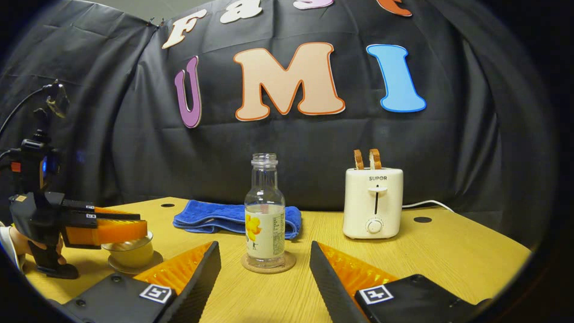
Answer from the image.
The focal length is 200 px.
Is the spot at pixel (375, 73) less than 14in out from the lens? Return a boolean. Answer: False
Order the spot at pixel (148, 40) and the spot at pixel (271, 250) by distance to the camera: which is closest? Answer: The spot at pixel (271, 250)
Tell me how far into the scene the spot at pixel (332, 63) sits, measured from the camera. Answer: 22.3in
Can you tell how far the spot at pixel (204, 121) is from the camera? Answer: 27.1in
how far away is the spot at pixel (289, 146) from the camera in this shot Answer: 24.4in
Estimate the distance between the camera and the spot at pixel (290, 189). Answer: 25.0in
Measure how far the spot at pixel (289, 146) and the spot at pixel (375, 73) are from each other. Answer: 16.5in
